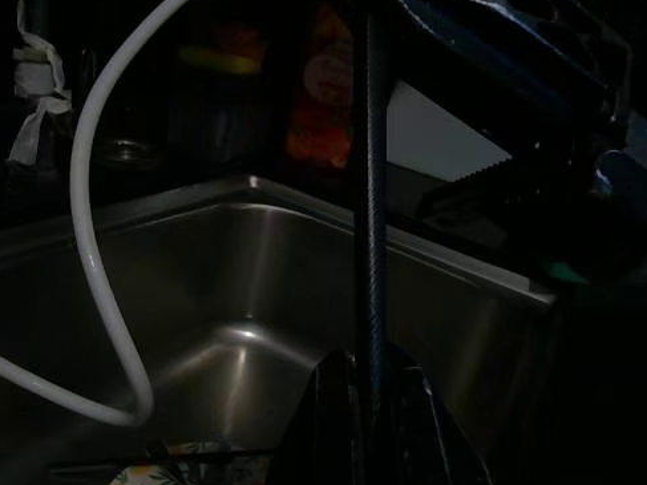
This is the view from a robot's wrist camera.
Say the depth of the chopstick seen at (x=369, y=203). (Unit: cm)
About 9.4 cm.

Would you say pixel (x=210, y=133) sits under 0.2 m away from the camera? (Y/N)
N.

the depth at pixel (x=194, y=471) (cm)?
The camera is 47.6 cm from pixel (x=194, y=471).

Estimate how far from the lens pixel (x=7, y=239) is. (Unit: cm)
It's roughly 39.8 cm from the lens.

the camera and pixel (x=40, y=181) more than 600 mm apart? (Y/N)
N.

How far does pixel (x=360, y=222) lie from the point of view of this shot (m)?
It's roughly 0.095 m from the lens.

